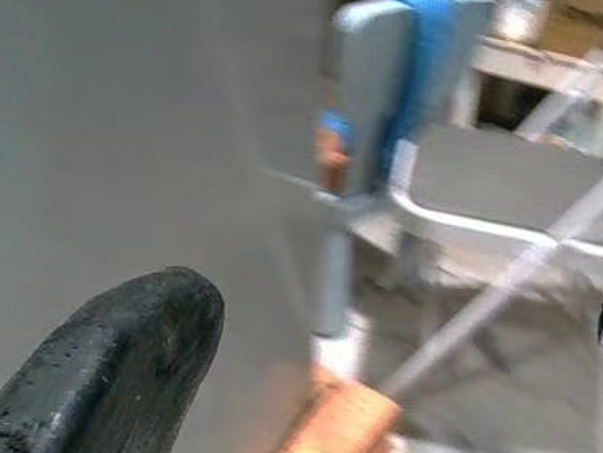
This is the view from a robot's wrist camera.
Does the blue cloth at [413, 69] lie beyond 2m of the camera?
no
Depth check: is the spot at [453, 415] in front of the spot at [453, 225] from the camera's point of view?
no
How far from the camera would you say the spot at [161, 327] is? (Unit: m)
approx. 0.083m
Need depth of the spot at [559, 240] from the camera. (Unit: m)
approx. 0.791m
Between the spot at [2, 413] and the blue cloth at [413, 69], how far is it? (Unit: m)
approx. 0.978m
